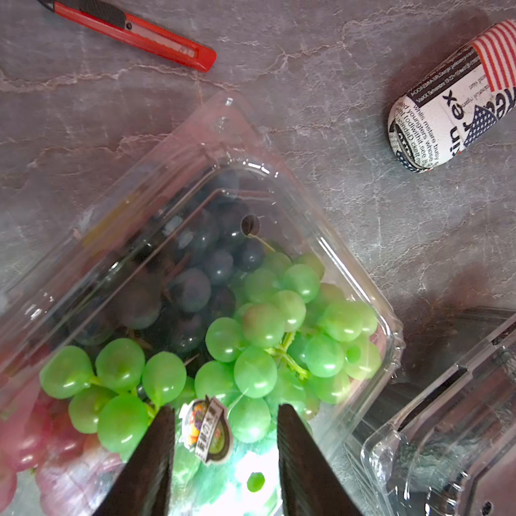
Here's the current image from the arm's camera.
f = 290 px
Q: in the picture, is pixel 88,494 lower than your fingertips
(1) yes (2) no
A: (1)
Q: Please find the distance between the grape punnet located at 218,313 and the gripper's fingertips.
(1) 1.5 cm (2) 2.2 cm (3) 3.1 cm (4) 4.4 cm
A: (4)
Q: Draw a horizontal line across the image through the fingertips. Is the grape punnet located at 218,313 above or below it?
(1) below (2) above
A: (2)
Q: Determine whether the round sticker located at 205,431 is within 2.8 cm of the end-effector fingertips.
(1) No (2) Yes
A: (2)
